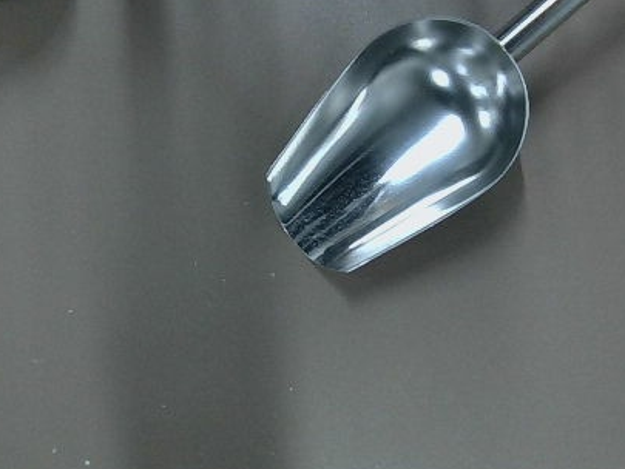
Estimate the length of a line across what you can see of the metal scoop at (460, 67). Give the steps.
Actual span ≈ 7.9 cm
Endpoints: (414, 22), (526, 133)
Span in pixels = √((526 - 414)² + (133 - 22)²) = 158 px
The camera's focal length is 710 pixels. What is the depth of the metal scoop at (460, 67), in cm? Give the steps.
Depth = focal length · actual span / span in pixels = 710 · 7.9 / 158 = 35.5 cm
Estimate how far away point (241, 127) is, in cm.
40.3
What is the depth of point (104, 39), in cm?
41.2
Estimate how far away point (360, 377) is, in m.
0.384
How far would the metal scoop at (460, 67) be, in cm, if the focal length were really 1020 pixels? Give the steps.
Depth = focal length · actual span / span in pixels = 1020 · 7.9 / 158 = 51.0 cm
